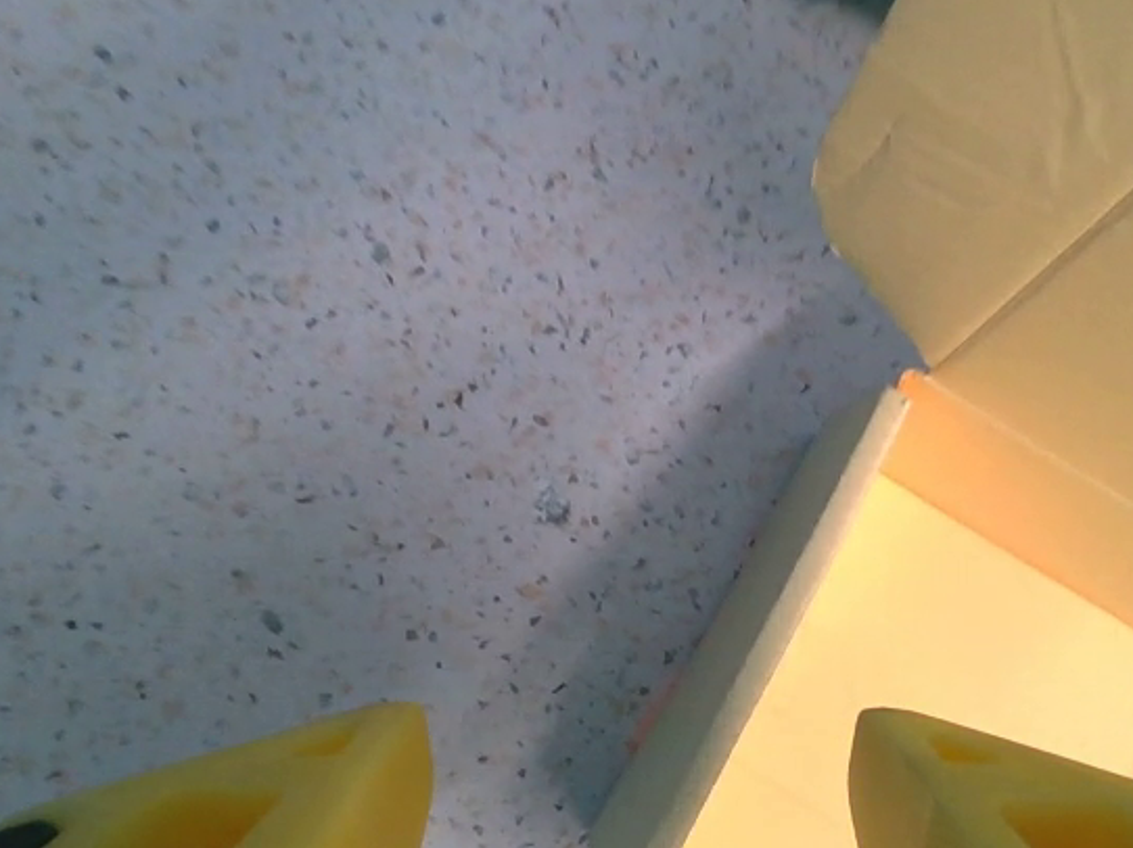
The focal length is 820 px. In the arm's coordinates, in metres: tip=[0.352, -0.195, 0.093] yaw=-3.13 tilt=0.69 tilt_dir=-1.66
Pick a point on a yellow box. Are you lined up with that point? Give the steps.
Yellow box: at (1067, 661)
Where the gripper would land, going straight down: (613, 691)
Offset right in the picture: about 0.100 m
Offset up in the picture: about 0.006 m
Picture right, in the arm's axes = (cos(yaw), sin(yaw)) = (cos(-3.13), sin(-3.13)) = (-1.000, -0.012)
Picture up, in the arm's axes = (-sin(yaw), cos(yaw)) = (0.012, -1.000)
Move = offset right * picture right + offset up * picture up = 0.100 * (-1.000, -0.012) + 0.006 * (0.012, -1.000) = (-0.100, -0.007) m
Goal = tip + move = (0.352, -0.195) + (-0.100, -0.007) = (0.252, -0.202) m
Length of the move = sqrt((-0.100)^2 + (-0.007)^2) = 0.100 m
Lined up (within 0.02 m)? 0.100 >= 0.02, so no
